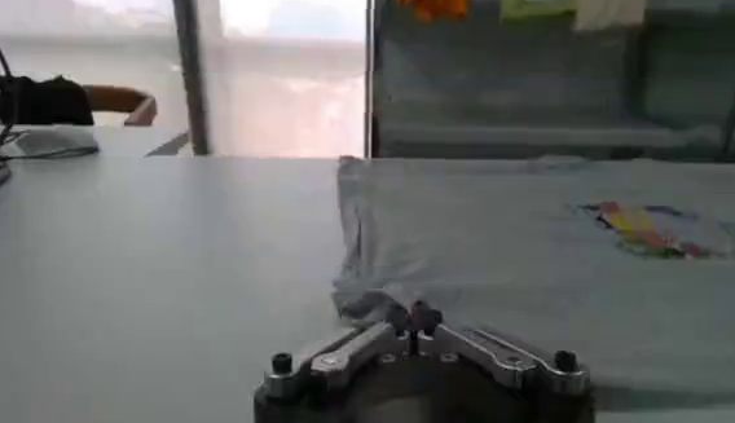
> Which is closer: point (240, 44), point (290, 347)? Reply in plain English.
Looks like point (290, 347).
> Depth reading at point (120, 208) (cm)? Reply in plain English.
46.7cm or so.
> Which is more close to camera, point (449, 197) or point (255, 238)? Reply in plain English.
Point (255, 238), I think.
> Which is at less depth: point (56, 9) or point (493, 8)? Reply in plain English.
Point (493, 8) is in front.
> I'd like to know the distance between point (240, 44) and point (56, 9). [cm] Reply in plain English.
Straight line: 68.7cm.
